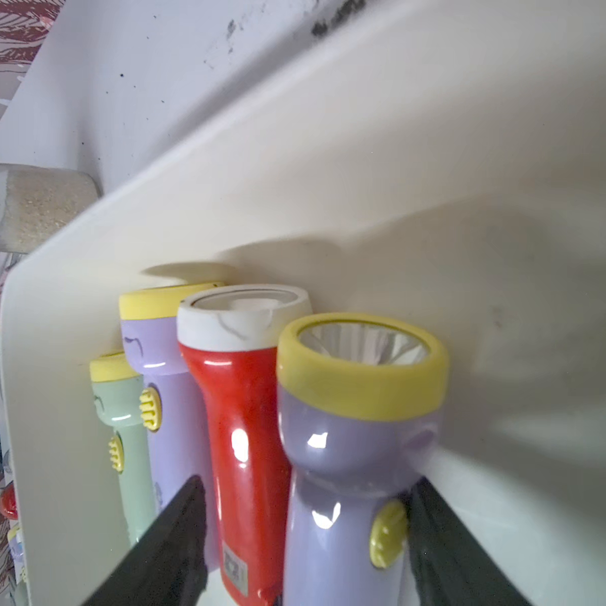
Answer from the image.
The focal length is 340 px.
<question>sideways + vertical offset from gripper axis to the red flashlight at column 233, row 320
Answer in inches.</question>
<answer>0.9 in to the left, 1.4 in up</answer>
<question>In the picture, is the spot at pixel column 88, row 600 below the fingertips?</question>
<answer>yes</answer>
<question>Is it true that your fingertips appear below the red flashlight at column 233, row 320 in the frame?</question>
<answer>yes</answer>
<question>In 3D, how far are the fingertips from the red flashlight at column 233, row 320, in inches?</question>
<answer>2.0 in</answer>
